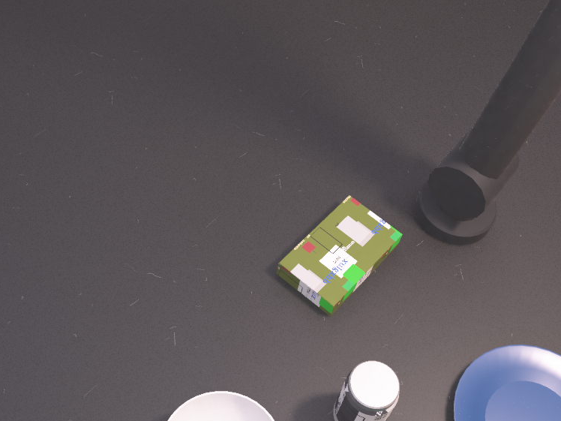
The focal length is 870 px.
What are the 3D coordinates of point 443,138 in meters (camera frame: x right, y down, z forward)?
(0.319, -0.141, 1.700)

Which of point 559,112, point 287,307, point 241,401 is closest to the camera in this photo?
point 241,401

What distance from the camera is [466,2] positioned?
1935 millimetres

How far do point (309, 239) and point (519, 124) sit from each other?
15.66 inches

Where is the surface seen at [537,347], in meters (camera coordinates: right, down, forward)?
(0.424, 0.225, 1.437)

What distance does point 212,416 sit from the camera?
130.3cm

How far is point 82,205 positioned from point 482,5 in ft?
3.292

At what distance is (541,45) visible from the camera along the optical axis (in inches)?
47.16

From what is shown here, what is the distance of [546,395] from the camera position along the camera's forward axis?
1.409m

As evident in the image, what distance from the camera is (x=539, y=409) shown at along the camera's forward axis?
4.572 ft

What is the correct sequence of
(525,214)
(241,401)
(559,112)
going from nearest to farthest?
(241,401) → (525,214) → (559,112)

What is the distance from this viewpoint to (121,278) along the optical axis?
56.76 inches

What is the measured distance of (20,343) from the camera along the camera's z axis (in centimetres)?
135.6

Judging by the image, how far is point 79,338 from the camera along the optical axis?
1.372 meters

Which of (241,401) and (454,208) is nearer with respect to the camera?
(241,401)

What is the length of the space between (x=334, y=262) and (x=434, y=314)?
0.193m

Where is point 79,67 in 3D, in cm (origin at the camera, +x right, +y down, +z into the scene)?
(-38.9, -27.7, 169.1)

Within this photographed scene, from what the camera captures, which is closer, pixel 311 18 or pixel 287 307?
pixel 287 307

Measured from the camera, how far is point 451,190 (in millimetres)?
1472

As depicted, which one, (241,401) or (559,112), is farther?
(559,112)

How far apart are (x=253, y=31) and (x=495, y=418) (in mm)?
908

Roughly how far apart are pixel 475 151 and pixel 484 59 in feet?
1.644

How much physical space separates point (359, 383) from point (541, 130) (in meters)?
0.760
